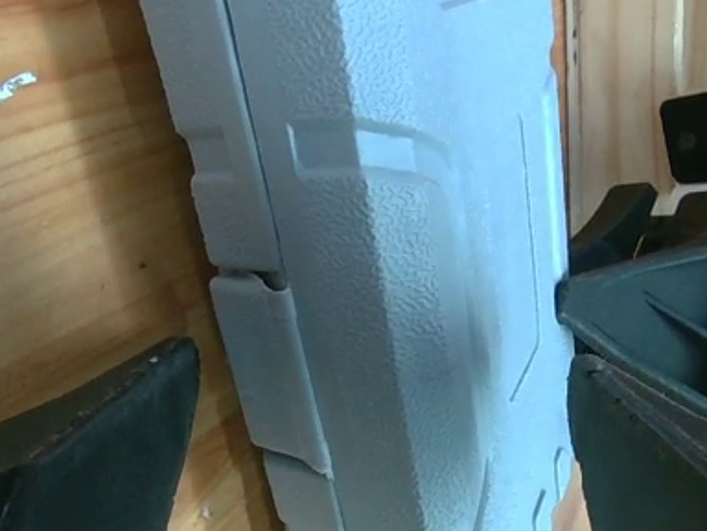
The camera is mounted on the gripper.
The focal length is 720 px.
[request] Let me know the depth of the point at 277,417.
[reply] About 14.8 cm
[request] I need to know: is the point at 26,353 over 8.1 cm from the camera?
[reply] Yes
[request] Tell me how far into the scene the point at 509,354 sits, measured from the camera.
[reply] About 16.9 cm
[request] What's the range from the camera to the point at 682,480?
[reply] About 8.7 cm
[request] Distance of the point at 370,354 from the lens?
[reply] About 12.8 cm
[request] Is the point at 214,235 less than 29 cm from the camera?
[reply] Yes
